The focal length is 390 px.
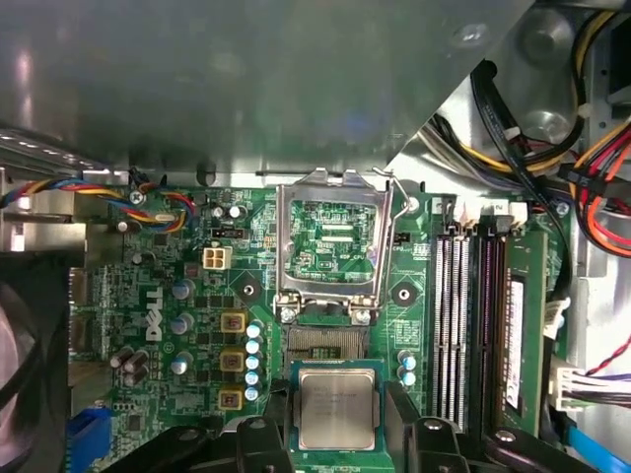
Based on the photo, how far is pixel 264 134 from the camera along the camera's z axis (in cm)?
12.4

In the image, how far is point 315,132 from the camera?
0.120 metres

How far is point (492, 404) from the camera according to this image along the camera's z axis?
0.182 meters

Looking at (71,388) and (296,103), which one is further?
(71,388)

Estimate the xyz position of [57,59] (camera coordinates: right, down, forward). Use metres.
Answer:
(-0.049, -0.034, 0.073)

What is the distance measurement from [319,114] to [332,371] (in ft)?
0.325

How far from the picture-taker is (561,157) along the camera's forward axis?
0.577ft

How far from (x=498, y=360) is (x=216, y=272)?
5.51 inches

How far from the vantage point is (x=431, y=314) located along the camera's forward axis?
0.189m

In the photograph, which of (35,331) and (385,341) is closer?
(35,331)

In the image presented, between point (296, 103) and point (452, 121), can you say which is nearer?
point (296, 103)

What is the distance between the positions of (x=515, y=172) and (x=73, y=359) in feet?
0.740

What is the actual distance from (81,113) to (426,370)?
175 mm

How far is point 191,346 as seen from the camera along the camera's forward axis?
19.0 cm

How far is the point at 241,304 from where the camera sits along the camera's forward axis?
190 mm

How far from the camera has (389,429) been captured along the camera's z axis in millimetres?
137

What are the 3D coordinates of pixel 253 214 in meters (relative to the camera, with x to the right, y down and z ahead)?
(-0.030, -0.013, 0.190)

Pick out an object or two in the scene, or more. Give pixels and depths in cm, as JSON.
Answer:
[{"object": "silver socket bracket", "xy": [286, 247], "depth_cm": 18.2}, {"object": "cpu", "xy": [336, 409], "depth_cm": 15.3}]
